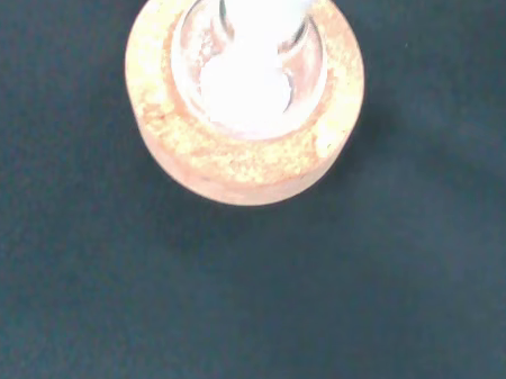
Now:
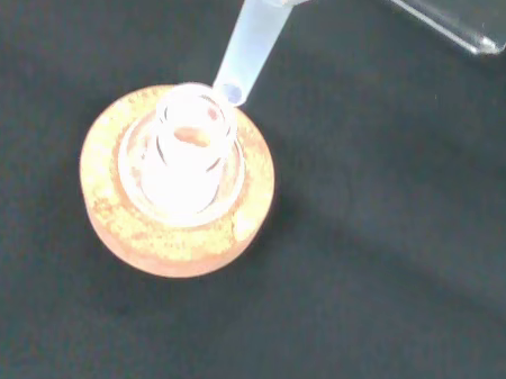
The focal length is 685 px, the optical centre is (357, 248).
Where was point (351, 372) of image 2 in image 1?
[458, 321]
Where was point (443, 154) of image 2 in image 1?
out of view
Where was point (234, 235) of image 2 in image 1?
[315, 150]
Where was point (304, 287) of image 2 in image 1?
[399, 217]
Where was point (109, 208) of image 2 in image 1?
[162, 117]
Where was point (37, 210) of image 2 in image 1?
[77, 123]
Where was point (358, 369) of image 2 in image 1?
[466, 317]
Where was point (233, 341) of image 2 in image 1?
[315, 282]
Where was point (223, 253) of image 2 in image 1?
[302, 173]
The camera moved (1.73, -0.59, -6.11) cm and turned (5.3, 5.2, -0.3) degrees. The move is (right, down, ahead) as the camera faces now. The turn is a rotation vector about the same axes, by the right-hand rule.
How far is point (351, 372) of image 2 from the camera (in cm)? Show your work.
Match in image 1: (458, 321)
Lens distortion: small
Corrected for the turn = (458, 321) rotated by (-5.3, -5.2, 0.3) degrees = (396, 385)
Shift in x = 396 − 351 = 45 px
Pixels from centre = 396 − 357 = 39 px
Depth = (focal length × move right − pixels from centre × move ahead) ÷ shift = (685 × 1.73 − 39 × (-6.11)) ÷ 45 = (1185.05 − (-238.29)) ÷ 45 = 1423.34 ÷ 45 = 31.6 cm
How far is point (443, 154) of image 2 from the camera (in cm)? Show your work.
Match in image 1: out of view, so can't triangulate
Depth ≈ 37.1 cm
